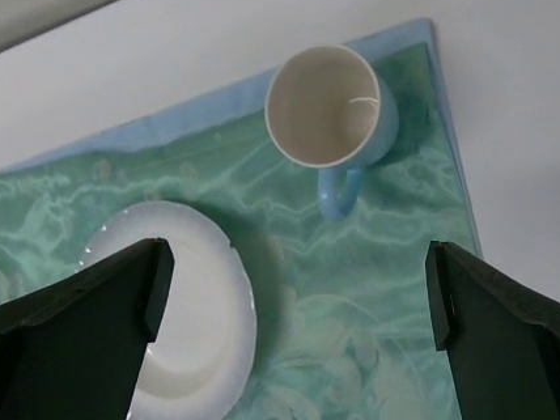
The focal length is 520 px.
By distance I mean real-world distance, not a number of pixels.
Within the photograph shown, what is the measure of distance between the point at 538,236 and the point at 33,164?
0.51m

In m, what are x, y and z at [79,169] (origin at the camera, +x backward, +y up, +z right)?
(-0.543, 0.042, -0.207)

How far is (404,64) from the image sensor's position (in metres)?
0.40

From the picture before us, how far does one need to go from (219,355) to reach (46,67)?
0.37 meters

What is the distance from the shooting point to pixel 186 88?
19.46 inches

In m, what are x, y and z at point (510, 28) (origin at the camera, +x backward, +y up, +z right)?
(-0.370, 0.138, 0.175)

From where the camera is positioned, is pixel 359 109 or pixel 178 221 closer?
pixel 359 109

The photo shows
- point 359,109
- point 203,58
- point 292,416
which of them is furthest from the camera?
point 203,58

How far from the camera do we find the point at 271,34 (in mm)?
455

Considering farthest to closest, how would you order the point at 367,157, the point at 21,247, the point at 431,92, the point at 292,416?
the point at 21,247 > the point at 292,416 > the point at 431,92 > the point at 367,157

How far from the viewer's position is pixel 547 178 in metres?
0.36

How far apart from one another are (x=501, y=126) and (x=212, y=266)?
0.27 metres

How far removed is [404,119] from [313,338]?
19.5 centimetres

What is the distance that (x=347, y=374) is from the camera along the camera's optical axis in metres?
0.42

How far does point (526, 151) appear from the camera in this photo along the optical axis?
366 millimetres

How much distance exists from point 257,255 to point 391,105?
183 mm

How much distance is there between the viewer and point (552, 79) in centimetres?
35.8

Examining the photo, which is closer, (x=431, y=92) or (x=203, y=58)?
(x=431, y=92)

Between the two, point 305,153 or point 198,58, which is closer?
point 305,153

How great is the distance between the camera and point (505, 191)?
373 mm

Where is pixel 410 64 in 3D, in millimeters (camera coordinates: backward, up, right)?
(-394, 115, 103)

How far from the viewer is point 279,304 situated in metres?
0.45

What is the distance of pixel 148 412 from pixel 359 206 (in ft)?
0.87
